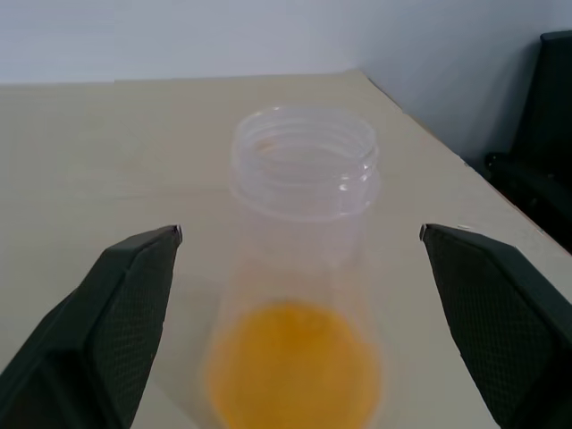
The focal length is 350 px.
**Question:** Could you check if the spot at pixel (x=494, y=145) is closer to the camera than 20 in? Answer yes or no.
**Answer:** No.

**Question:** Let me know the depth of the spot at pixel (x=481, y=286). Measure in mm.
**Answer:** The depth is 73 mm.

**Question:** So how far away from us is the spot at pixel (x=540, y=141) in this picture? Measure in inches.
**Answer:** 31.7 in or so.

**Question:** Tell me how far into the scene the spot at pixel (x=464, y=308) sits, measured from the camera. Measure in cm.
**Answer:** Approximately 8.0 cm.

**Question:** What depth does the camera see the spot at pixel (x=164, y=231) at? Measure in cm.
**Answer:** Around 9.0 cm.

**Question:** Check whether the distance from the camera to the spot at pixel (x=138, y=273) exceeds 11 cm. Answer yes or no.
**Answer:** No.

